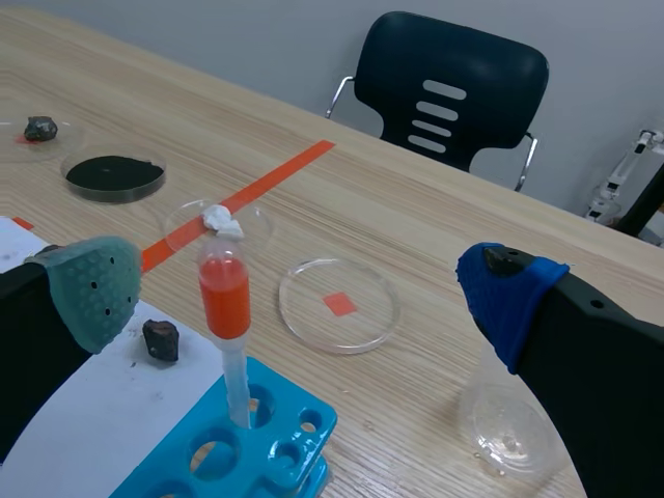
**What's the camera's distance to the point at x=105, y=388?**
226 mm

**Work out whether the point at x=416, y=306 or the point at x=173, y=200 is the more distant one.**
The point at x=173, y=200

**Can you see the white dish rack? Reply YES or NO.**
NO

**Locate the blue rack and estimate the distance from the camera (millimeters). If something is missing from the image, reply "not visible".**
x=300, y=424, 159 mm

